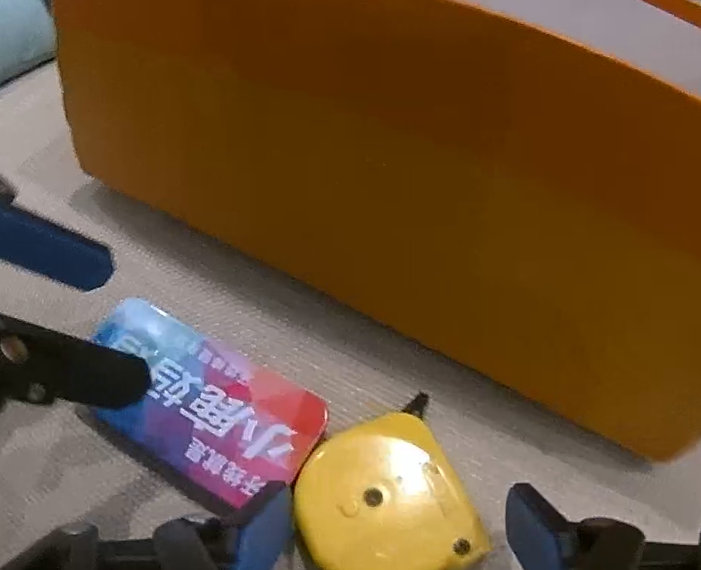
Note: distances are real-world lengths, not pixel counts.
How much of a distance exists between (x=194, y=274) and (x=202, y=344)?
0.06 metres

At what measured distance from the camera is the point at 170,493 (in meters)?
0.18

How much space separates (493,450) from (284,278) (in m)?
0.11

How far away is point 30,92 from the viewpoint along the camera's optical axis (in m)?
0.37

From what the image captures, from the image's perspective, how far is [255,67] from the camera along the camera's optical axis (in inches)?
6.70

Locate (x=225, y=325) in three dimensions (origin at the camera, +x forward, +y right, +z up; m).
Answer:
(0.228, -0.051, -0.016)

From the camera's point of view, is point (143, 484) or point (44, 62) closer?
point (143, 484)

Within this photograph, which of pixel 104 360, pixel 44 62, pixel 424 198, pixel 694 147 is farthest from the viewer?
pixel 44 62

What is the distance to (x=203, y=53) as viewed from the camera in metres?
0.18

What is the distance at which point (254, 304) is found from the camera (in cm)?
23.5

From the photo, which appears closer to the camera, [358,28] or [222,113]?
[358,28]

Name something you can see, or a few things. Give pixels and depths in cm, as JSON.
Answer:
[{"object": "yellow tape measure", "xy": [387, 516], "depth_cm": 14.9}, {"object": "flat blue-and-red tin", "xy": [214, 424], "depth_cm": 17.6}, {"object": "orange box", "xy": [454, 170], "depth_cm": 15.5}]

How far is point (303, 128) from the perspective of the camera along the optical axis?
0.18m

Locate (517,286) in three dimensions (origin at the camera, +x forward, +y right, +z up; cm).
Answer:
(16.6, 4.9, 0.0)

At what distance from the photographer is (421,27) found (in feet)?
0.44

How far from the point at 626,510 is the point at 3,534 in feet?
0.75

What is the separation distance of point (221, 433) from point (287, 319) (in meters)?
0.07

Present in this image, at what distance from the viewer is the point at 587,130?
4.93 inches
